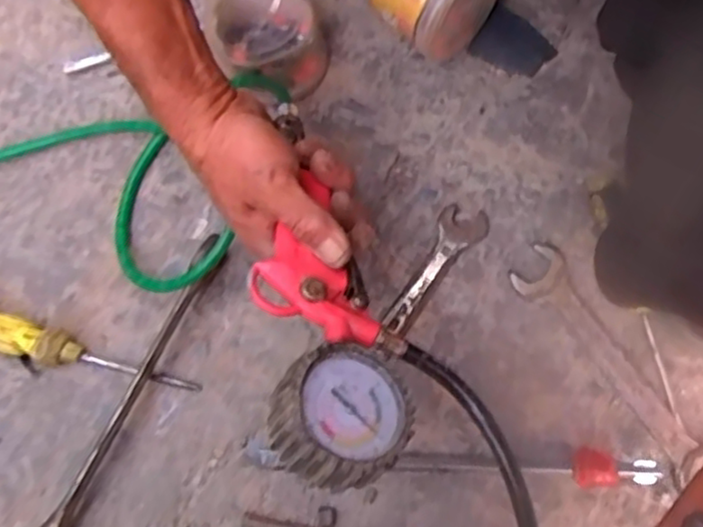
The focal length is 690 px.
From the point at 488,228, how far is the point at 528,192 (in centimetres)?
4.4

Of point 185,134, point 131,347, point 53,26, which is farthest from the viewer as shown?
point 53,26

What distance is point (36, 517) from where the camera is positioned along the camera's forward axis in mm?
524

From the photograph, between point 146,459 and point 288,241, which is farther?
point 146,459

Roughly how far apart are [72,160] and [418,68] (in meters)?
0.286

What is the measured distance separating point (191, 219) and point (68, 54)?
0.614ft

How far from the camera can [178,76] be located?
0.403 metres

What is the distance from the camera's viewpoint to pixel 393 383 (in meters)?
0.382

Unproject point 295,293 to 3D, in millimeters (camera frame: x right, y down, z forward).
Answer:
(-29, 16, 405)

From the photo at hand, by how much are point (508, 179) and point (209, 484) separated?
12.37 inches

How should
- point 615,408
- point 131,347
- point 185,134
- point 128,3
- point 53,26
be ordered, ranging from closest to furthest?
point 128,3 → point 185,134 → point 615,408 → point 131,347 → point 53,26

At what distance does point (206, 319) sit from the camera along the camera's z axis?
0.542 metres

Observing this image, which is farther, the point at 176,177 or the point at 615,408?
the point at 176,177

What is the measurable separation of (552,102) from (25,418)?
1.516ft

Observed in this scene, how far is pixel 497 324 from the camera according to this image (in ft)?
1.678

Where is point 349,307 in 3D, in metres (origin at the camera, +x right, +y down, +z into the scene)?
(0.001, 0.025, 0.411)

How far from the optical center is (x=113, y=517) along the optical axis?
0.515 metres

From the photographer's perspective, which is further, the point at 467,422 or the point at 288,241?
the point at 467,422

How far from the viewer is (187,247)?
557 millimetres

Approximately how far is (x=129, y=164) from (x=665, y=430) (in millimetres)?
458

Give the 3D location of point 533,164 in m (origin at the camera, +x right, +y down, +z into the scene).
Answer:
(0.149, -0.081, 0.543)

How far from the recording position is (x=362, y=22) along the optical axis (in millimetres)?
589

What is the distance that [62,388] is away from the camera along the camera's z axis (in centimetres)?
54.4
